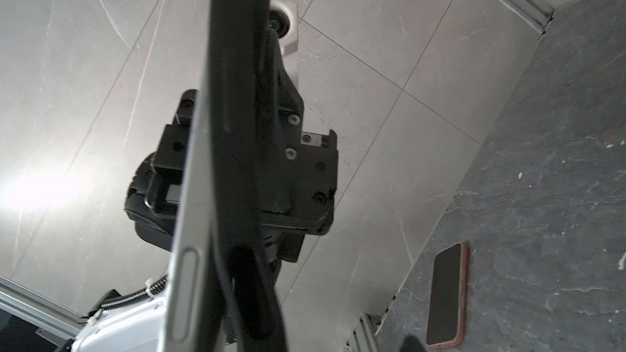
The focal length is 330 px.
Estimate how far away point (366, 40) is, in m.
0.70
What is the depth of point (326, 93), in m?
0.70
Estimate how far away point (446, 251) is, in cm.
56.5
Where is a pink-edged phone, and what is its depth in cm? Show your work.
Location: (445, 293)
Endpoints: (444, 347), (454, 245)
Span in pixels = sqrt((454 - 444)^2 + (347 - 245)^2) = 102 px
True span ≈ 14.9 cm
Depth = focal length * true span / span in pixels = 330 * 14.9 / 102 = 48.2 cm
